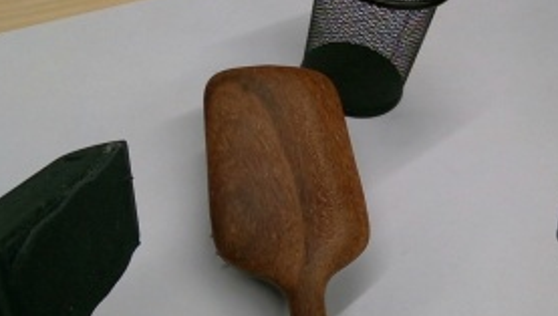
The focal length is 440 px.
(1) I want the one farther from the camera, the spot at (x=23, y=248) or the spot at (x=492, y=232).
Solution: The spot at (x=492, y=232) is more distant.
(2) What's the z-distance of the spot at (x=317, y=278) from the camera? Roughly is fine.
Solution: The camera is 21 cm from the spot at (x=317, y=278).
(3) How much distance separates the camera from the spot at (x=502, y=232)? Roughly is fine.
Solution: The spot at (x=502, y=232) sits about 27 cm away.
